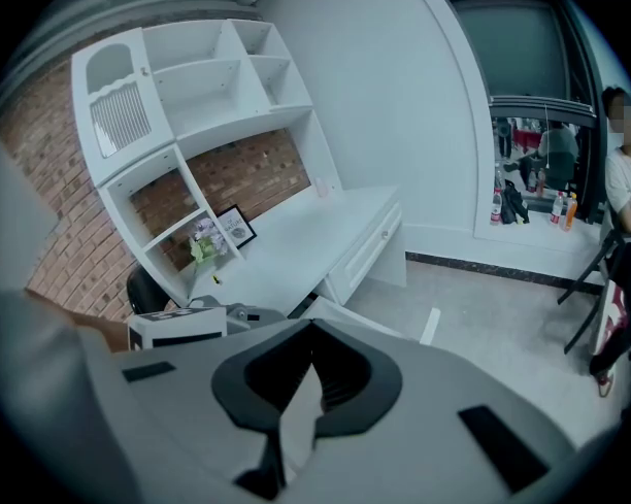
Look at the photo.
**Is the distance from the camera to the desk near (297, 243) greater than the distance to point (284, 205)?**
No

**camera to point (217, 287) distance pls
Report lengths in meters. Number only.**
0.493

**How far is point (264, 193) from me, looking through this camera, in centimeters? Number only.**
88.5

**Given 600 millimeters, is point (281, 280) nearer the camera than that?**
Yes

